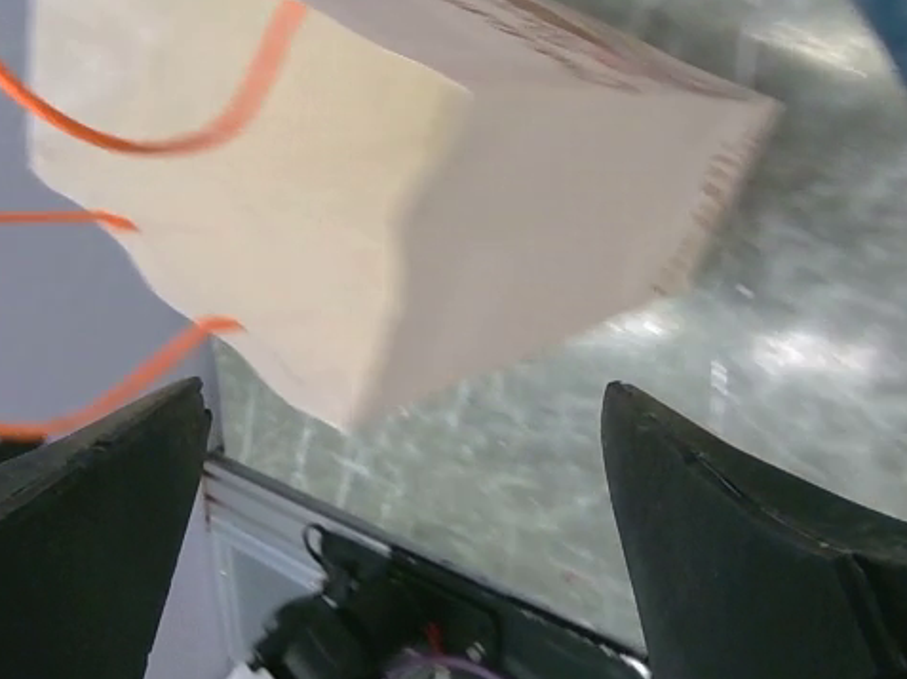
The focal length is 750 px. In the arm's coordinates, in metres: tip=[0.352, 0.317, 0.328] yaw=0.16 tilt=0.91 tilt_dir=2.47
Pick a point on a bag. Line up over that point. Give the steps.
Bag: pixel (440, 172)
Spot straight below the gripper: (829, 228)
Error right in the picture ≈ -0.029 m
Error up in the picture ≈ 0.041 m
Picture right, in the arm's axes = (cos(yaw), sin(yaw)) = (cos(0.16), sin(0.16)) = (0.987, 0.159)
Picture up, in the arm's axes = (-sin(yaw), cos(yaw)) = (-0.159, 0.987)
Move = error right * picture right + error up * picture up = -0.029 * (0.987, 0.159) + 0.041 * (-0.159, 0.987) = (-0.035, 0.036) m
Target = tip + move = (0.352, 0.317) + (-0.035, 0.036) = (0.317, 0.353) m
Length of the move = sqrt((-0.035)^2 + 0.036^2) = 0.050 m
Already lined up (within 0.02 m)? 0.050 >= 0.02, so no
